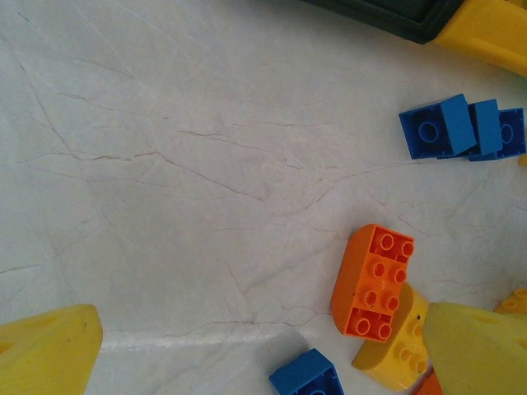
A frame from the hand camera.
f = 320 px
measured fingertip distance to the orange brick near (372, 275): 103mm
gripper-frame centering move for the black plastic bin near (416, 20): right 81mm, up 82mm
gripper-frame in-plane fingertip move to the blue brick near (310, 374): right 26mm, down 83mm
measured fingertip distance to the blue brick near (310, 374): 96mm
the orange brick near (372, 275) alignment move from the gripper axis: right 61mm, down 42mm
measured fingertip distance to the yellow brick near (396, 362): 140mm
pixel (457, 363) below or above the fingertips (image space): below
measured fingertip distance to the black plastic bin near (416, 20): 168mm
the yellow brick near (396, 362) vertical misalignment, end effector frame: down 98mm
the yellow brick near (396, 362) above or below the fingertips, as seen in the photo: below
